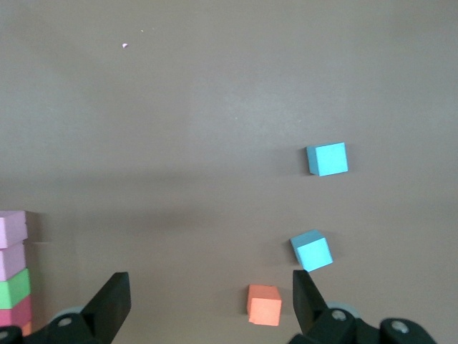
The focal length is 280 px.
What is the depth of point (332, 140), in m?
0.603
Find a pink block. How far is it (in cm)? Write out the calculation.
Pixel: (13, 229)
Endpoints: (13, 211), (13, 244)
Size in the image = 244 - 211 = 33 px
Real size ≈ 6.8 cm
Depth = focal length · real size / size in the image = 280 · 6.8 / 33 = 57.7 cm
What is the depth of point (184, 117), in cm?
58.5
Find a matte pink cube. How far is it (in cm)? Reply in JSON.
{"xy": [19, 315], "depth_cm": 58.3}
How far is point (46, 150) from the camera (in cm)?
58.0
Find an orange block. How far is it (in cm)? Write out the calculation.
Pixel: (265, 299)
Endpoints: (248, 303), (280, 306)
Size in the image = √((280 - 248)² + (306 - 303)²) = 32 px
Real size ≈ 6.9 cm
Depth = focal length · real size / size in the image = 280 · 6.9 / 32 = 60.4 cm
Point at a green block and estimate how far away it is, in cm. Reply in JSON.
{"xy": [15, 289], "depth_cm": 56.9}
